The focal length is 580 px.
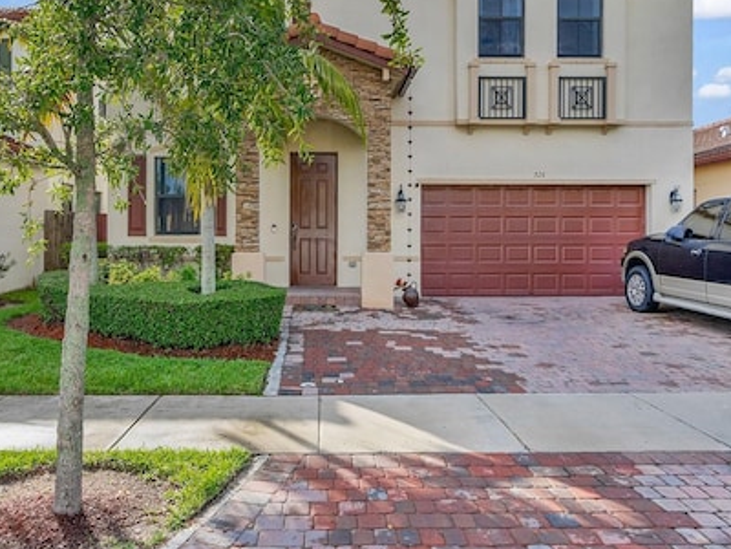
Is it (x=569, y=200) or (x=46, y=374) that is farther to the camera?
(x=569, y=200)

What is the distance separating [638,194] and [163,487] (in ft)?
39.8

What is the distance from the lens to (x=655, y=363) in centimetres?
764

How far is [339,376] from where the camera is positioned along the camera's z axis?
675 centimetres

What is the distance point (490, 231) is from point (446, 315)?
2.94 metres

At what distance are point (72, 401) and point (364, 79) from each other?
8.90 m

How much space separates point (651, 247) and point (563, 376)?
4829 mm

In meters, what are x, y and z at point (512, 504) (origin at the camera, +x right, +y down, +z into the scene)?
(0.92, 1.44, 3.93)

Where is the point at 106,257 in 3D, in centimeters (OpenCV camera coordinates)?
(-533, -36, 1173)

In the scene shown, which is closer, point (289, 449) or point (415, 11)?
point (289, 449)

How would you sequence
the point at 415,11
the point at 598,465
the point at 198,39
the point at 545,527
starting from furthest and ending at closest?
the point at 415,11, the point at 598,465, the point at 545,527, the point at 198,39

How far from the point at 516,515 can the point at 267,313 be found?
15.8 ft

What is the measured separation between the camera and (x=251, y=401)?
5.77m

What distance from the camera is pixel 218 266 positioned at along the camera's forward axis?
1140 centimetres

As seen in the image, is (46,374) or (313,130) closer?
(46,374)

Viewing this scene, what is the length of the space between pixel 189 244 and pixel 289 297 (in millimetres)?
2673

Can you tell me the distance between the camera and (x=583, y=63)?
40.9ft

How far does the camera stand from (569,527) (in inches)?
144

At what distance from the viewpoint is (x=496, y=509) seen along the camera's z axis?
3.85 meters

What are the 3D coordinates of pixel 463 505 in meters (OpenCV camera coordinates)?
(0.61, 1.44, 3.89)

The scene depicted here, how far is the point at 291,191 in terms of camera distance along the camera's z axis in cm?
1193

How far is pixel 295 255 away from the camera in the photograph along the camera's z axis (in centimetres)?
1216

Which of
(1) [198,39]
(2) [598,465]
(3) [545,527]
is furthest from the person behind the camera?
(2) [598,465]
